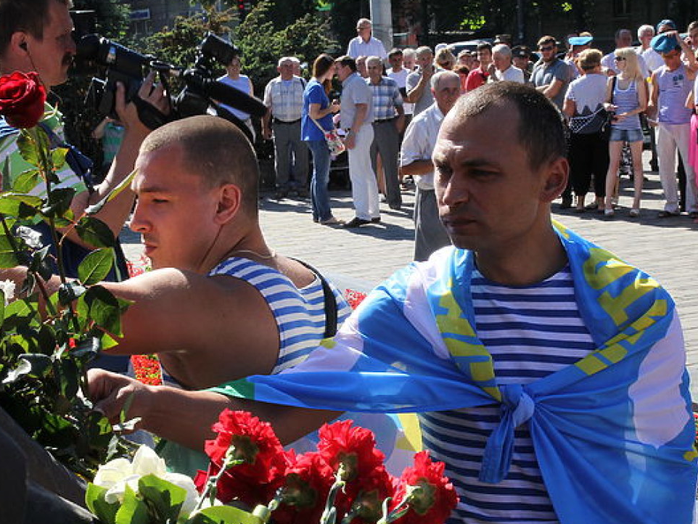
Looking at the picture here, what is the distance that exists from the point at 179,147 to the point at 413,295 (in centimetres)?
73

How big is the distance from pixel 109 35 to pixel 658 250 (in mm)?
17987

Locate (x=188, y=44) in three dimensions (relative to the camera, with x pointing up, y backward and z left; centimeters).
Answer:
(400, -2171, 296)

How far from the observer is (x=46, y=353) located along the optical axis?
1.78 meters

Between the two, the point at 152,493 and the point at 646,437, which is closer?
the point at 152,493

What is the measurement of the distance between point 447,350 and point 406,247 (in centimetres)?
1032

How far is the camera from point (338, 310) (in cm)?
325

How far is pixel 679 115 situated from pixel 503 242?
38.6 ft

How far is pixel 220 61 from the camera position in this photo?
5.00 m

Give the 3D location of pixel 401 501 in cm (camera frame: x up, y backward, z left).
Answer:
(-36, -179, -8)

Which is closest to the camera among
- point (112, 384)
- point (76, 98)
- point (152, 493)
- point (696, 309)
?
point (152, 493)

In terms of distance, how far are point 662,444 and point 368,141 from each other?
43.5ft

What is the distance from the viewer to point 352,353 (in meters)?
2.89

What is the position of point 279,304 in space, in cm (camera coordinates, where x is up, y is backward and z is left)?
(-11, -295, 17)

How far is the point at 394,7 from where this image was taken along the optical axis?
5951cm

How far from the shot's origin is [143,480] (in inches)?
58.1

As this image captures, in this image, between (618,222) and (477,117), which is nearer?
(477,117)

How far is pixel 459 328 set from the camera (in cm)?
286

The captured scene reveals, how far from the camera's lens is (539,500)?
2.75 m

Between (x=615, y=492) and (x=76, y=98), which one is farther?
(x=76, y=98)

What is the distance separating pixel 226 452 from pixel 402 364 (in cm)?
119

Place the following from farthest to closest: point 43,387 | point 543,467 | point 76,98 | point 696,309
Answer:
point 76,98
point 696,309
point 543,467
point 43,387

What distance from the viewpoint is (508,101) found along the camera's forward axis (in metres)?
3.00
